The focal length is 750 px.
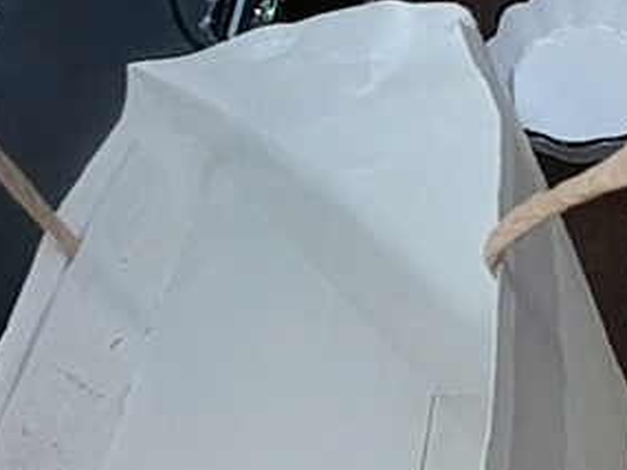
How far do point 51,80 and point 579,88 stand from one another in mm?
480

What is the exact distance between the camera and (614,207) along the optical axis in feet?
1.453

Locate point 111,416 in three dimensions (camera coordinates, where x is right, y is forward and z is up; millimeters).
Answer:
(-68, 239, -60)

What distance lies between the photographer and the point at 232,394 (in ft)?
0.865

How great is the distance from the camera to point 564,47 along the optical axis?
485mm

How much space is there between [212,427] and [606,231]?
0.952 feet

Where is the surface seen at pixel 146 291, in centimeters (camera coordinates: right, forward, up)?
(-5.6, 24.7, -1.9)

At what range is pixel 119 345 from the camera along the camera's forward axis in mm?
241

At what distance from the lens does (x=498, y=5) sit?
21.29 inches

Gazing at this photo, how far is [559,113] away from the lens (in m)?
0.465

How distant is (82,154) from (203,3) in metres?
0.172

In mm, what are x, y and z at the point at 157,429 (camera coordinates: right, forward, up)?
(-55, 248, -66)

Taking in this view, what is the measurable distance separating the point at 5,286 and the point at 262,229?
401mm

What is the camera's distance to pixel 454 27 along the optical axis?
0.166 metres

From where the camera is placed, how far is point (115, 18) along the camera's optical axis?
684 millimetres

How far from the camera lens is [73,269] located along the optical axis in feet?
0.749
